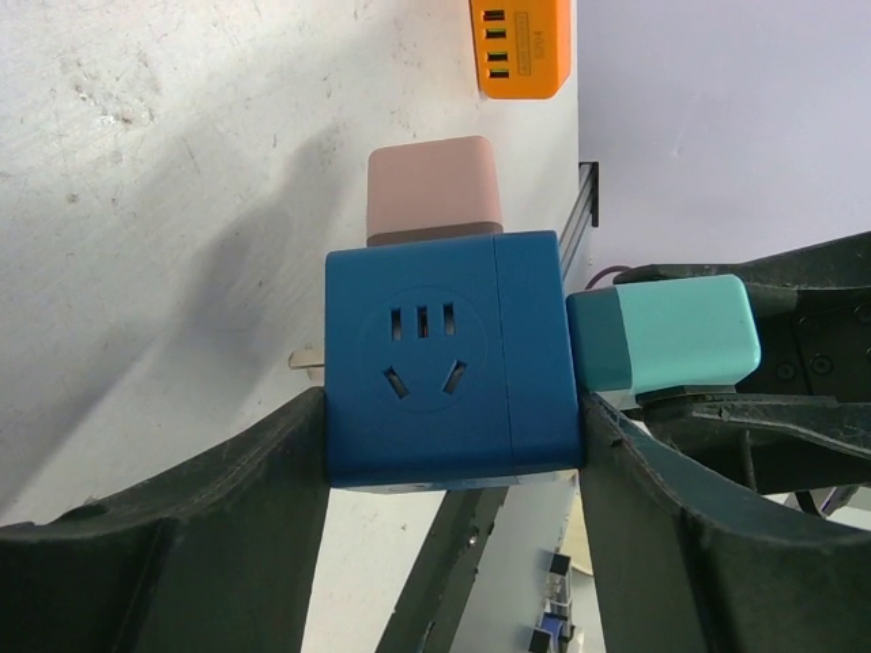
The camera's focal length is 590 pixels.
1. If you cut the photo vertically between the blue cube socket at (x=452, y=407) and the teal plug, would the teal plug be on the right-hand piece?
Yes
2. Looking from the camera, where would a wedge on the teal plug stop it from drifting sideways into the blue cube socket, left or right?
Left
